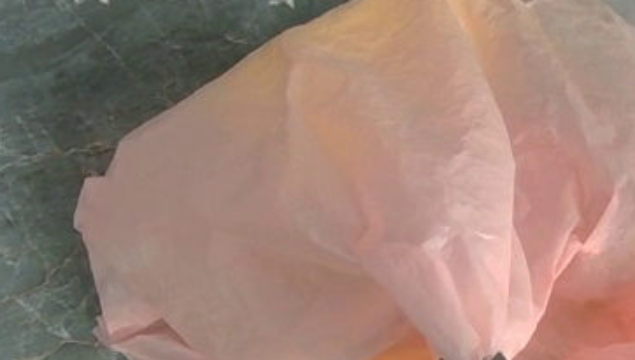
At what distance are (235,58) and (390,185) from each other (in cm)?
13.6

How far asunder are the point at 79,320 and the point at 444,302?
0.16 m

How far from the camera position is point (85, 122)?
258 mm

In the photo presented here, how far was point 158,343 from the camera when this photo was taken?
0.746 ft

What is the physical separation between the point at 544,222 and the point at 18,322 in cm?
16.6

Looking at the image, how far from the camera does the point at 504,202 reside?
14.6 cm

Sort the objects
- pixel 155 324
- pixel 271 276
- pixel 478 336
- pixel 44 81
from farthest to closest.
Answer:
1. pixel 44 81
2. pixel 155 324
3. pixel 271 276
4. pixel 478 336

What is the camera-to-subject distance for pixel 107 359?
25.8 centimetres

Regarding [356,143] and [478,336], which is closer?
[478,336]

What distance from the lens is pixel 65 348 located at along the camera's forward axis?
25.4cm

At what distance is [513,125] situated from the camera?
0.617ft

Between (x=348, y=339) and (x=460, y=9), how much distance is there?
0.10m

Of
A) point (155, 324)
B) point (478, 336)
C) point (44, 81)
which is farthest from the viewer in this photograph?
point (44, 81)

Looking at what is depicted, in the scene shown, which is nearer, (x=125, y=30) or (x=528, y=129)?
(x=528, y=129)

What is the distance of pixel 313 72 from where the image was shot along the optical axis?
7.78 inches

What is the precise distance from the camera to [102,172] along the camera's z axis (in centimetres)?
25.9

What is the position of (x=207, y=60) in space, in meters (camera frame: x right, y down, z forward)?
(-0.034, -0.039, 0.273)

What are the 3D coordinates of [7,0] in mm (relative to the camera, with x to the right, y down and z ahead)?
(-86, -50, 251)

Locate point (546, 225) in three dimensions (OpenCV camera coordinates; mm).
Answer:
(50, 10, 161)

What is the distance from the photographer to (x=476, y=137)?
0.16m

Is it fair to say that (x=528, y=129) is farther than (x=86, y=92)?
No

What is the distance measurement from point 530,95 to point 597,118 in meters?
0.02
